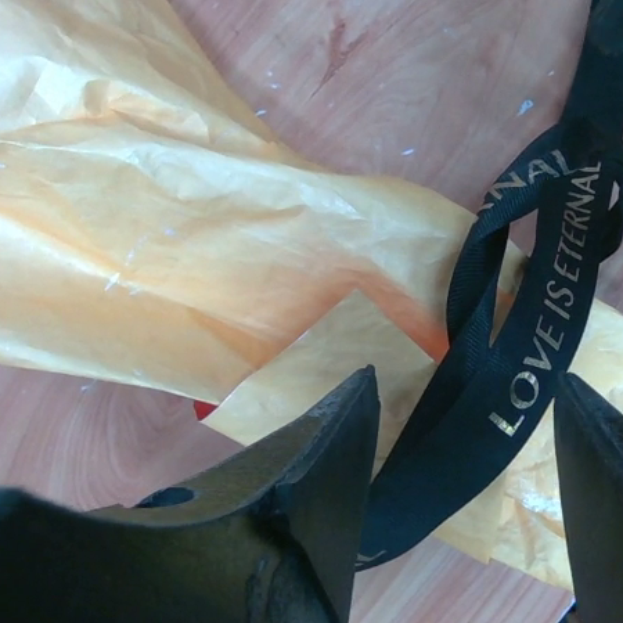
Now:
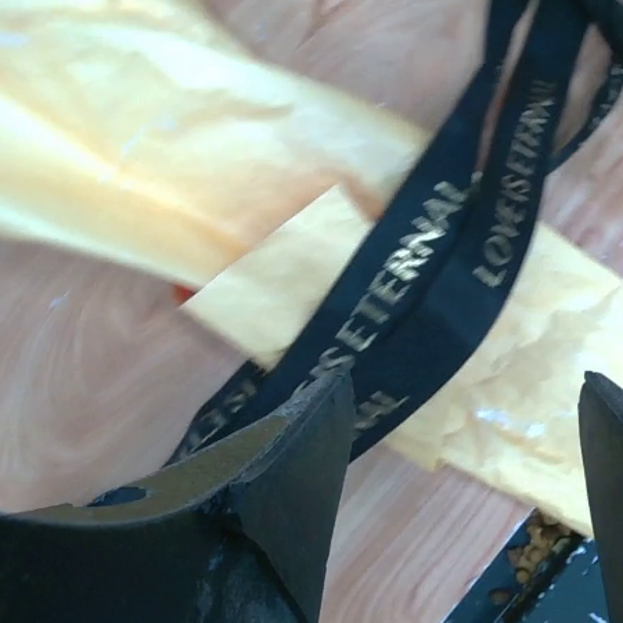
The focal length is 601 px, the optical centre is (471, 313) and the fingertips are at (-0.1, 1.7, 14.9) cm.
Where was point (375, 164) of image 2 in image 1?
[406, 255]
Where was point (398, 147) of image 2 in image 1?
[430, 234]
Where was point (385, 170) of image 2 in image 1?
[417, 261]
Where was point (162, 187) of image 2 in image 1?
[173, 287]
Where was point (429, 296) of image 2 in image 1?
[473, 386]
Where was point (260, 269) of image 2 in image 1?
[283, 382]
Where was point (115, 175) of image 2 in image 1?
[122, 279]
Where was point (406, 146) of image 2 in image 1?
[439, 231]
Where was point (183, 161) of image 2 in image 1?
[191, 263]
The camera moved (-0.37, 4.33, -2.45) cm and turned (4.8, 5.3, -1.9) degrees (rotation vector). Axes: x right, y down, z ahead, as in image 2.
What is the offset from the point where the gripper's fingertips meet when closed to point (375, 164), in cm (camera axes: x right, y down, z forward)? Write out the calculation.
In image 1: (406, 255)
Lens distortion: small
Without the rotation = (406, 255) rotated by (-4.8, -5.3, 1.9) degrees = (351, 302)
Shift in y = 302 - 164 = 138 px
Pixels from centre = 302 - 313 = -11 px
Depth = (focal length * move down - pixels from centre * move ahead) / shift = (601 * 4.33 - (-11) * (-2.45)) / 138 = (2602.33 - 26.95) / 138 = 2575.38 / 138 = 18.7 cm
Right of the camera = (x - centre x) * depth / focal length = (375 - 471) * 18.7 / 601 = -3.0 cm
Down from the camera = (y - centre y) * depth / focal length = (164 - 313) * 18.7 / 601 = -4.6 cm
Offset = (right, down, depth) - fingertips = (-3.0, -4.6, 18.7) - (-0.1, 1.7, 14.9) = (-2.9, -6.3, 3.8) cm
Between the fingers? no
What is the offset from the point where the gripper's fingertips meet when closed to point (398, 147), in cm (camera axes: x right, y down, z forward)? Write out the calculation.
In image 1: (430, 234)
Lens distortion: small
Without the rotation = (430, 234) rotated by (-4.8, -5.3, 1.9) degrees = (376, 282)
Shift in y = 282 - 147 = 135 px
Pixels from centre = 282 - 313 = -31 px
Depth = (focal length * move down - pixels from centre * move ahead) / shift = (601 * 4.33 - (-31) * (-2.45)) / 135 = (2602.33 - 75.95) / 135 = 2526.38 / 135 = 18.7 cm
Right of the camera = (x - centre x) * depth / focal length = (398 - 471) * 18.7 / 601 = -2.3 cm
Down from the camera = (y - centre y) * depth / focal length = (147 - 313) * 18.7 / 601 = -5.2 cm
Offset = (right, down, depth) - fingertips = (-2.3, -5.2, 18.7) - (-0.1, 1.7, 14.9) = (-2.2, -6.9, 3.8) cm
Between the fingers? no
